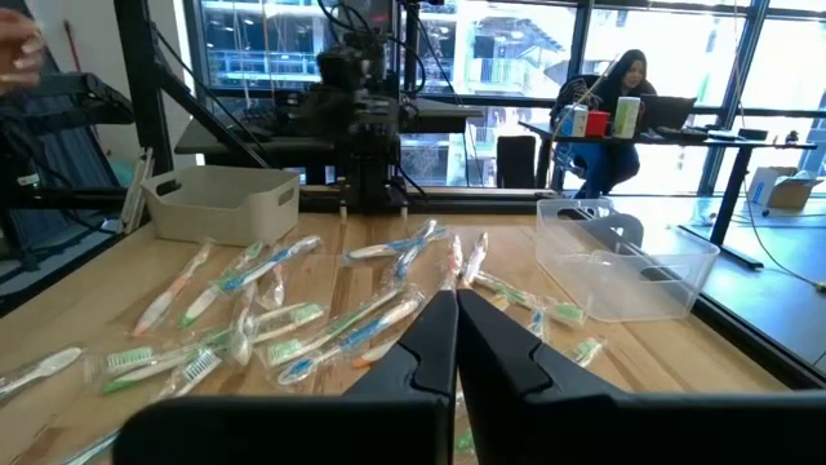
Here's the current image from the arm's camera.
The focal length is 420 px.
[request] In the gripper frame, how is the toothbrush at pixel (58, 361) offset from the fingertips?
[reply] 0.312 metres left, then 0.165 metres down, then 0.187 metres forward
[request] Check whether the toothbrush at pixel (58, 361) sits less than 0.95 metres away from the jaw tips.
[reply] yes
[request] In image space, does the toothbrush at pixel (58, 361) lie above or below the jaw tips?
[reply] below
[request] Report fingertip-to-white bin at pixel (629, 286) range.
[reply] ~0.381 metres
